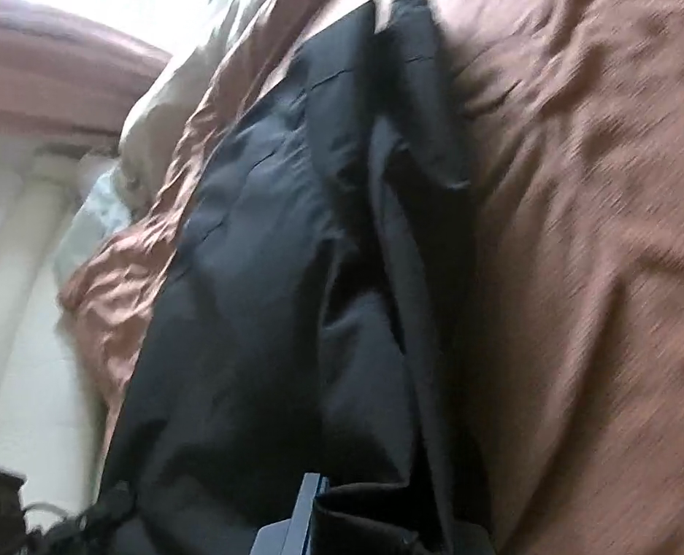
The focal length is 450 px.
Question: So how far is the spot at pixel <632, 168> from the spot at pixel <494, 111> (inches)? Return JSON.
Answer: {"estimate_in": 3.4}

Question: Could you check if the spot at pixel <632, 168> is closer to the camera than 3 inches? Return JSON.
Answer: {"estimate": false}

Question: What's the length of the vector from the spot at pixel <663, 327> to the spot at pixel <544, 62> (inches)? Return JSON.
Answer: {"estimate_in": 6.1}

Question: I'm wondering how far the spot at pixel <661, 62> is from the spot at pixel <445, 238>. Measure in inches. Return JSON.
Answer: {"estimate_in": 5.5}

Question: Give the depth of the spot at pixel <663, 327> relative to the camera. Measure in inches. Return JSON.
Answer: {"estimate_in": 5.0}

